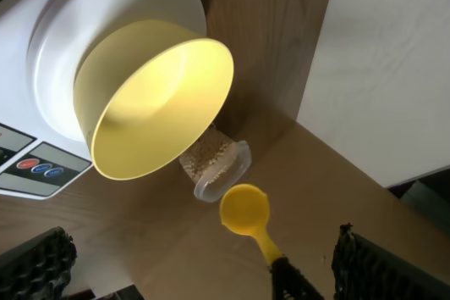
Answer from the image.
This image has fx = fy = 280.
Q1. How distant is the yellow scoop at pixel (x=244, y=210) from the gripper fingertips (meters)?
A1. 0.292

Q2. Looking at the gripper, is the pale yellow bowl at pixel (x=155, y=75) off to its left or its right?
A2. left

Q3. Estimate how far the white scale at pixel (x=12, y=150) sits to the left or right of the gripper tips. In meters, please. Count left as positive.
A3. +0.140

Q4. From the wrist camera's point of view, how high or low is the pale yellow bowl relative to the gripper's aim (meters)? Positive means up.
A4. +0.028

